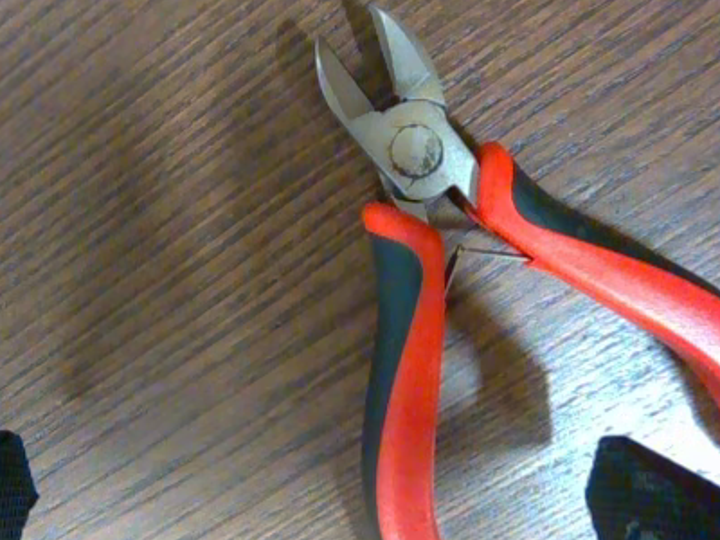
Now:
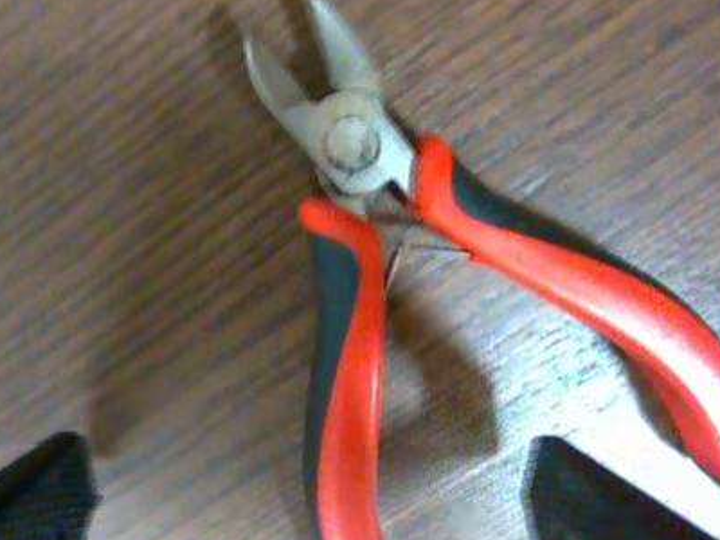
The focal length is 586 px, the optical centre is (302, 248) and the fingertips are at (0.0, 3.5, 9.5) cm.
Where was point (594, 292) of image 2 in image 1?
[652, 298]
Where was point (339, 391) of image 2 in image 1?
[400, 389]
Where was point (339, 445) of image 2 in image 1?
[397, 442]
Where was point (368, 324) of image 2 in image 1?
[428, 325]
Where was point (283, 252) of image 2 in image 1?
[345, 254]
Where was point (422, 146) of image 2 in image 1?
[483, 154]
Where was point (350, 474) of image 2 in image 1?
[407, 470]
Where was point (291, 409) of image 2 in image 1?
[349, 405]
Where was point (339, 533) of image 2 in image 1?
[396, 527]
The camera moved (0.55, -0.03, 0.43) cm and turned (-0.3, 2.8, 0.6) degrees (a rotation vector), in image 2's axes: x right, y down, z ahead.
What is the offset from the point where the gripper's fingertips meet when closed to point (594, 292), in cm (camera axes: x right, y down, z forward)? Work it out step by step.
Same point in image 1: (652, 298)
Lens distortion: small
Corrected for the turn = (652, 298) rotated by (0.3, -2.8, -0.6) degrees = (615, 290)
Shift in x = 615 − 594 = 21 px
Pixels from centre = 615 − 302 = 313 px
Depth = (focal length × move right − pixels from centre × move ahead) / shift = (586 × 0.55 − 313 × 0.43) / 21 = (322.3 − 134.59) / 21 = 187.71 / 21 = 8.9 cm
Right of the camera = (x − centre x) × depth / focal length = (594 − 302) × 8.9 / 586 = 4.4 cm
Down from the camera = (y − centre y) × depth / focal length = (292 − 248) × 8.9 / 586 = 0.7 cm
Offset = (right, down, depth) − fingertips = (4.4, 0.7, 8.9) − (0.0, 3.5, 9.5) = (4.4, -2.8, -0.6) cm
Between the fingers? no
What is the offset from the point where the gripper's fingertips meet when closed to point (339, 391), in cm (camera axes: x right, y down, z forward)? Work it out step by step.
Same point in image 1: (400, 389)
Lens distortion: small
Corrected for the turn = (400, 389) rotated by (0.3, -2.8, -0.6) degrees = (372, 384)
Shift in x = 372 − 339 = 33 px
Pixels from centre = 372 − 302 = 70 px
Depth = (focal length × move right − pixels from centre × move ahead) / shift = (586 × 0.55 − 70 × 0.43) / 33 = (322.3 − 30.1) / 33 = 292.2 / 33 = 8.9 cm
Right of the camera = (x − centre x) × depth / focal length = (339 − 302) × 8.9 / 586 = 0.6 cm
Down from the camera = (y − centre y) × depth / focal length = (391 − 248) × 8.9 / 586 = 2.2 cm
Offset = (right, down, depth) − fingertips = (0.6, 2.2, 8.9) − (0.0, 3.5, 9.5) = (0.6, -1.3, -0.6) cm
Between the fingers? maybe
